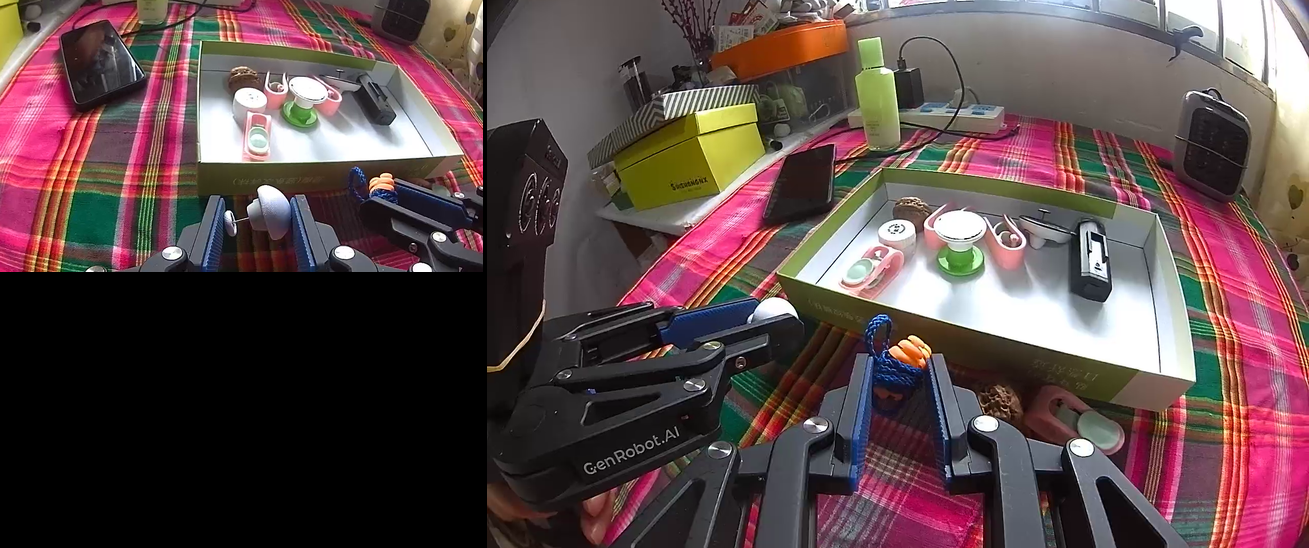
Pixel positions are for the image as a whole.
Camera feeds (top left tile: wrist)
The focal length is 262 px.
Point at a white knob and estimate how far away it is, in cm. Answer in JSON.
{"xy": [270, 216], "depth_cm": 10.8}
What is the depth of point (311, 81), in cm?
22.2
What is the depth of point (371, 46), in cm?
41.0
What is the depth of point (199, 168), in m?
0.142
